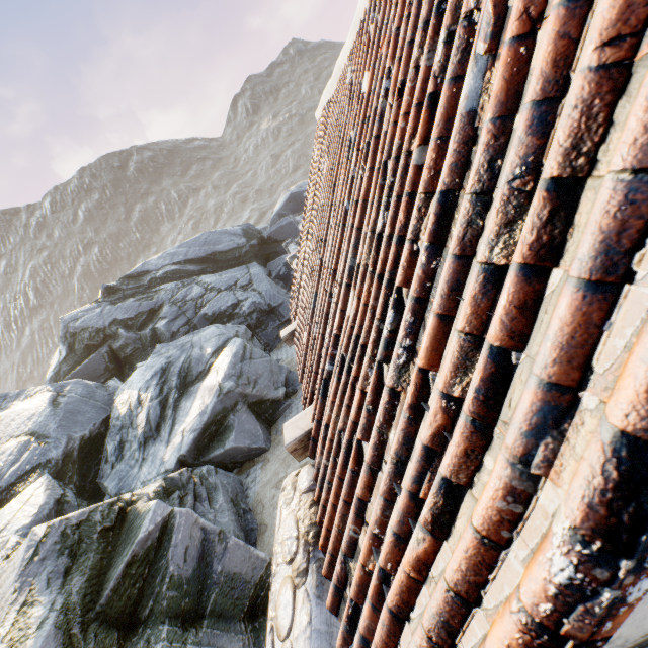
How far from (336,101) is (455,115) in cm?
391

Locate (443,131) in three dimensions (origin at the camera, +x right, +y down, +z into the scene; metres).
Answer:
(0.50, -0.80, 1.35)

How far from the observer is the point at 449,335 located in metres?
1.21

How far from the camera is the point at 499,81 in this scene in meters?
1.01

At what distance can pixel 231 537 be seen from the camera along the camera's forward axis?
5379 millimetres

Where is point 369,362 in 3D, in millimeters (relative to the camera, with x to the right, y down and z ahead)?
(258, 223, 1855)

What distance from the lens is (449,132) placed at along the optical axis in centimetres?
134

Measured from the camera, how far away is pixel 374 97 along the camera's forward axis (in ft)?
8.05

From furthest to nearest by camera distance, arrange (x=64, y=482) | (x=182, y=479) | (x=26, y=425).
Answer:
(x=26, y=425) → (x=64, y=482) → (x=182, y=479)

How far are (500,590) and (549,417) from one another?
1.56 ft

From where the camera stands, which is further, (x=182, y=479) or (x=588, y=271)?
(x=182, y=479)

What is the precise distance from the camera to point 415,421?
4.39 ft

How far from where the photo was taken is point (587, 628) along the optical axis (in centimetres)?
61

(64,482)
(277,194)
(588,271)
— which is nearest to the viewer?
(588,271)

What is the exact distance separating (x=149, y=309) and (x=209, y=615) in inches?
596

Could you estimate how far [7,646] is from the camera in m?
3.48

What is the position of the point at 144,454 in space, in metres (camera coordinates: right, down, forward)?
(-5.46, 3.96, 9.85)

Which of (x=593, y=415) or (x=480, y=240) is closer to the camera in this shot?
(x=593, y=415)

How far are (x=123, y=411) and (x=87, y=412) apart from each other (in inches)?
44.5

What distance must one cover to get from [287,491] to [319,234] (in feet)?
10.6

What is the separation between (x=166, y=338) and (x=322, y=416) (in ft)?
49.4

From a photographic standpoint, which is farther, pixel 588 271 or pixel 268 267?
pixel 268 267

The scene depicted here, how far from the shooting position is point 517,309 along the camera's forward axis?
0.82 meters
